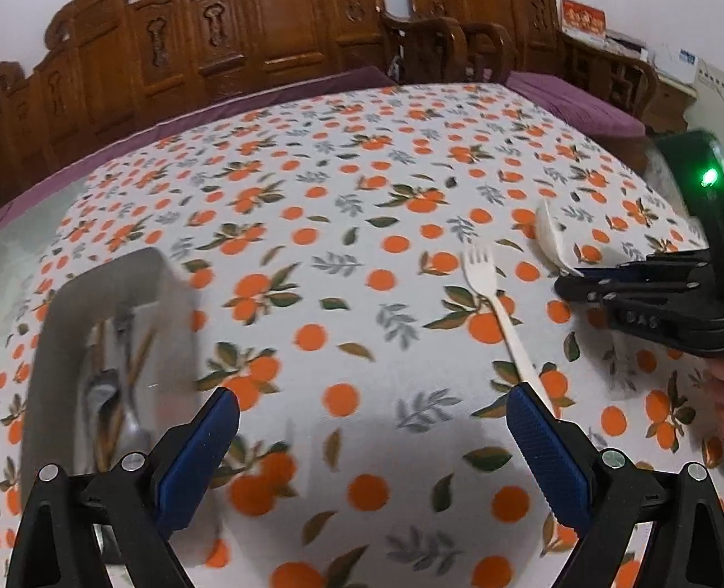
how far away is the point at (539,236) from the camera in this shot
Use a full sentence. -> From where the picture was taken, the point at (539,236) is about 26.1 centimetres away.
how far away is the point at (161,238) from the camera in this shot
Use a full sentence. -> From where the picture was taken, the point at (161,238) is about 30.9 centimetres away.
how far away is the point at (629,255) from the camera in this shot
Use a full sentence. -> From where the picture was taken, the point at (629,255) is about 25.2 centimetres away.
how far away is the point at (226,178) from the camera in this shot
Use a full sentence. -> From where the picture was taken, the point at (226,178) is about 37.3 centimetres away.
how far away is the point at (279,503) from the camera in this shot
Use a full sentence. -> From where the picture was taken, the point at (279,503) is about 15.5 centimetres away.
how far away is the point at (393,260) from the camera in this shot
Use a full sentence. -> From where the picture was taken, the point at (393,260) is about 26.3 centimetres away.
